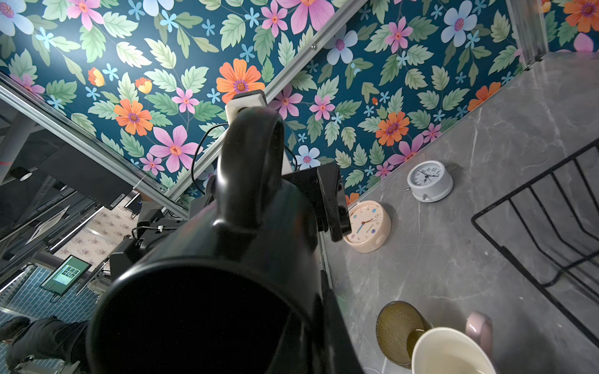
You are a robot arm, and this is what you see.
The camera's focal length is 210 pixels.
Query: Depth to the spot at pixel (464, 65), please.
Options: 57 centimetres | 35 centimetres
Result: 57 centimetres
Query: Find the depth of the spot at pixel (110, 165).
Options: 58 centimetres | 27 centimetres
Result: 58 centimetres
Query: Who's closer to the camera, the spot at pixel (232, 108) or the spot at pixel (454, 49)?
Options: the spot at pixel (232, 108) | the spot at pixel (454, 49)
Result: the spot at pixel (232, 108)
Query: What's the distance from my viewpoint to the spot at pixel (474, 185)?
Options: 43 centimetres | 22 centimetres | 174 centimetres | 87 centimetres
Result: 43 centimetres
